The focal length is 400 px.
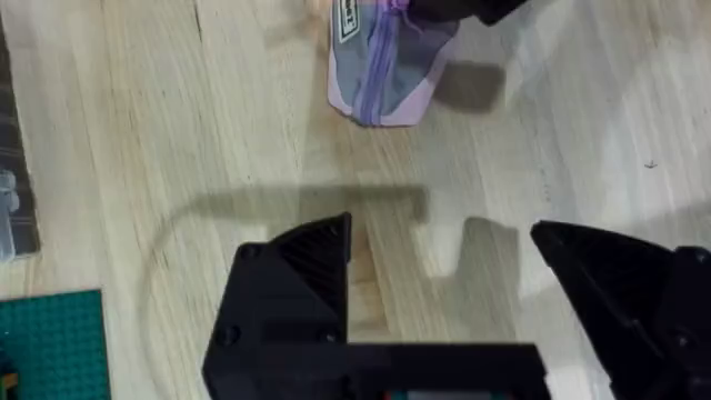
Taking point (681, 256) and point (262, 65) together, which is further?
point (262, 65)

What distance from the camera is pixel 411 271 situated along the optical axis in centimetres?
29.7

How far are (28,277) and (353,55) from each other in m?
0.28

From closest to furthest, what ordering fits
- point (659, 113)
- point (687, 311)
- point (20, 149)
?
point (687, 311)
point (20, 149)
point (659, 113)

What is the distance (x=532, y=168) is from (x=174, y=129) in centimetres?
26.8

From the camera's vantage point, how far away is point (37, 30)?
0.982ft

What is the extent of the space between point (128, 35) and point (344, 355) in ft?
1.00

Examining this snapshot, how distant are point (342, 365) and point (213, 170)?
225mm

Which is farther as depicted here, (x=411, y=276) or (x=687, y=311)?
(x=411, y=276)

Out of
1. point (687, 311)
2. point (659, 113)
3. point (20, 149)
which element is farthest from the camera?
point (659, 113)

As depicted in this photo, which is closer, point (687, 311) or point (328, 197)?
point (687, 311)

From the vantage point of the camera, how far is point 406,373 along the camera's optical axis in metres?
0.10

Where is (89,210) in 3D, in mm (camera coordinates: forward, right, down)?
(292, -190, 4)

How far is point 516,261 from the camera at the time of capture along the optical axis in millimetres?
301

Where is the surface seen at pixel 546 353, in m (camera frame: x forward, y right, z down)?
(0.297, 0.142, 0.110)

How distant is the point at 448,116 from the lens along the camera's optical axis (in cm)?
30.5

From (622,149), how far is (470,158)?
118 millimetres

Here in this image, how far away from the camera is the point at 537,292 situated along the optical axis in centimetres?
30.0

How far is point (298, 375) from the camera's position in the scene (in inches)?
4.19

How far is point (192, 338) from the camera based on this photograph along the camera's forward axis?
28.9cm

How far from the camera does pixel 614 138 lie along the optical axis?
1.015 ft

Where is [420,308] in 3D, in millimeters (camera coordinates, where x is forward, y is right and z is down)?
(296, 50, 76)

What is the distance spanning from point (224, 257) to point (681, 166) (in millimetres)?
351
